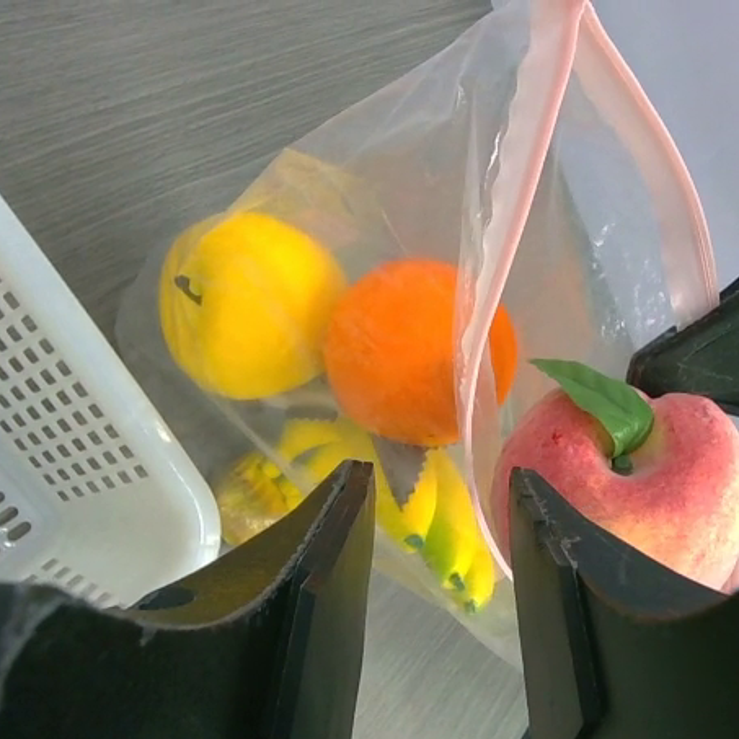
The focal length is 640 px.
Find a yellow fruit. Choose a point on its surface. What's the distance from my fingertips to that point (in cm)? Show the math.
Where the fingertips would meet: pixel (438, 473), depth ≈ 14.9 cm
Yellow fruit: pixel (250, 289), depth ≈ 24.1 cm
Forward = object depth - fingertip depth = 24.1 - 14.9 = 9.2 cm
Right of the fingertips ≈ -7.3 cm
Down from the fingertips ≈ -5.8 cm
Distance = sqrt(forward^2 + right^2 + down^2) = sqrt(9.2^2 + (-7.3)^2 + (-5.8)^2) = 13.1 cm
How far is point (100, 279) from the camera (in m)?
0.35
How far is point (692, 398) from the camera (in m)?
0.18
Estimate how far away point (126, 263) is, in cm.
36.1
